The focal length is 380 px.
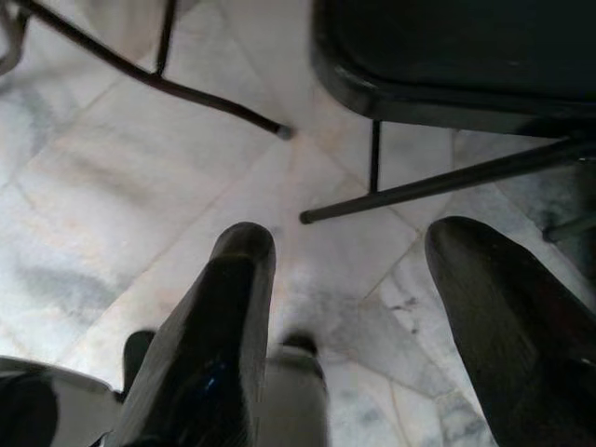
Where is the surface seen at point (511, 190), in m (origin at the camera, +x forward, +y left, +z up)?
(0.678, -0.380, 0.055)

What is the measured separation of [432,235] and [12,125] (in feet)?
2.855

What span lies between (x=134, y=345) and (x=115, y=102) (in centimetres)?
44.7

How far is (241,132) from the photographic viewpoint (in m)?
0.694

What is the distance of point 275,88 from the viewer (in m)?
0.710

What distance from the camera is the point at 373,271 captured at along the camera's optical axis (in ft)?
2.147

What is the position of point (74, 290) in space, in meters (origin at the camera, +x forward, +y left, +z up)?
(0.658, 0.394, -0.120)

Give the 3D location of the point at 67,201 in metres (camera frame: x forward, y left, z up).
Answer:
(0.685, 0.423, 0.036)

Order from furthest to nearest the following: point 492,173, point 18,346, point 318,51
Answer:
point 18,346 > point 492,173 > point 318,51

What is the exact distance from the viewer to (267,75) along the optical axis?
71.6cm

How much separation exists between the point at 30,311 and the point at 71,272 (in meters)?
0.094

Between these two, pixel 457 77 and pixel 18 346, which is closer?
pixel 457 77

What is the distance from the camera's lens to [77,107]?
71.9cm

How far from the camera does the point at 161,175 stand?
0.686 metres

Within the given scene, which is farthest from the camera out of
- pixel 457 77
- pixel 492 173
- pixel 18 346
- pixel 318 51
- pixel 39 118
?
pixel 39 118

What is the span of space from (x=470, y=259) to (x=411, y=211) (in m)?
0.608

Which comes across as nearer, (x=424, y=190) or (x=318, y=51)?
(x=318, y=51)

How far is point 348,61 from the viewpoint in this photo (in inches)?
11.25

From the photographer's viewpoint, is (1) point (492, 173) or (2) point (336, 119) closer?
(1) point (492, 173)

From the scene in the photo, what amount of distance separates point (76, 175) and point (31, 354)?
318 millimetres

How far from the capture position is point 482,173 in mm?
379

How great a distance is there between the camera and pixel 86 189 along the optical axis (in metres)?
0.688

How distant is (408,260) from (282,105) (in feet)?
1.184
